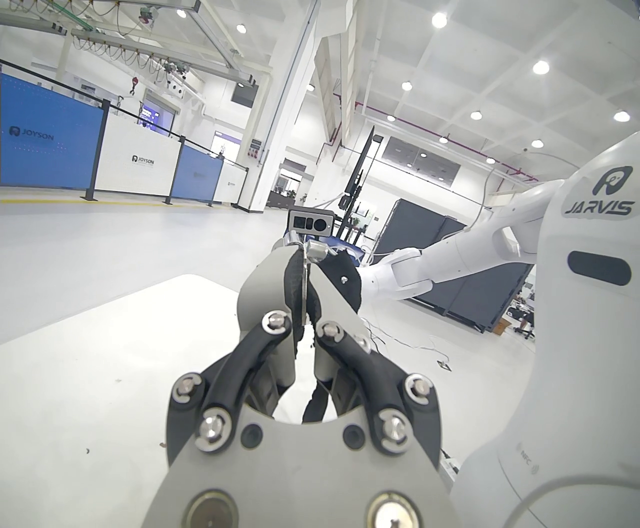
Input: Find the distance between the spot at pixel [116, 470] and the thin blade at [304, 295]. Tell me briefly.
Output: Somewhere around 35.0 cm.
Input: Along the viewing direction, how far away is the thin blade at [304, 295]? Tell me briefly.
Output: It's about 11.8 cm away.
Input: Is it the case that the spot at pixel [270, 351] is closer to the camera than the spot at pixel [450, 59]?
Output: yes
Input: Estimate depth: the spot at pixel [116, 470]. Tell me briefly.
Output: Close to 25.8 cm.
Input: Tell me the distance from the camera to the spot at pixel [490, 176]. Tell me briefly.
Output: It's roughly 641.2 cm from the lens.
